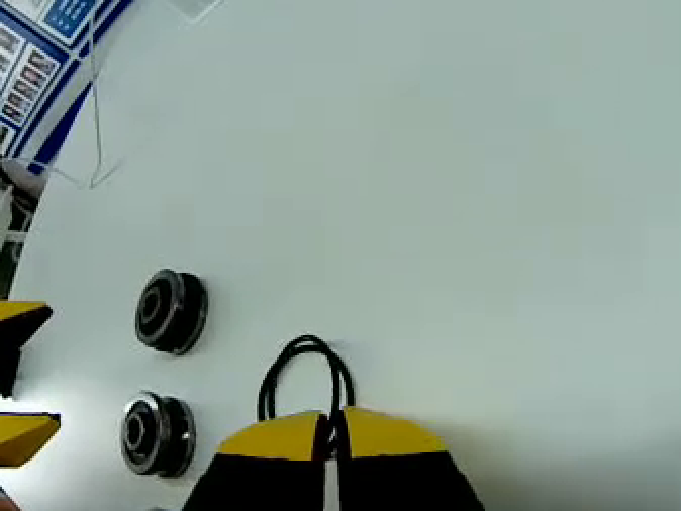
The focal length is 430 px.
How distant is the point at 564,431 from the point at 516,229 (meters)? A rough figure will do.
about 0.06 meters

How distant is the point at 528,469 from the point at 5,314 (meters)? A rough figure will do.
about 0.23 meters

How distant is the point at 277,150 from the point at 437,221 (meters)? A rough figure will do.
about 0.11 meters

